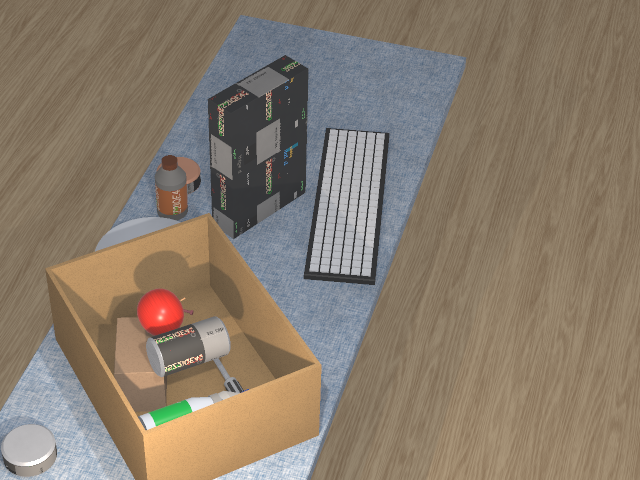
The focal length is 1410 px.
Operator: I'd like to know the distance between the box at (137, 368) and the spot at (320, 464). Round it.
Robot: ~0.9 m
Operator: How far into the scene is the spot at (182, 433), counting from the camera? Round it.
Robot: ~2.1 m
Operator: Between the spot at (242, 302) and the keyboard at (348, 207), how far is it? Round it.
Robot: ~0.4 m
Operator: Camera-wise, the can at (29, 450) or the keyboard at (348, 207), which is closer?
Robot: the can
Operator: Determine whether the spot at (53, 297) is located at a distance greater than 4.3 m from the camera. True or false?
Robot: false
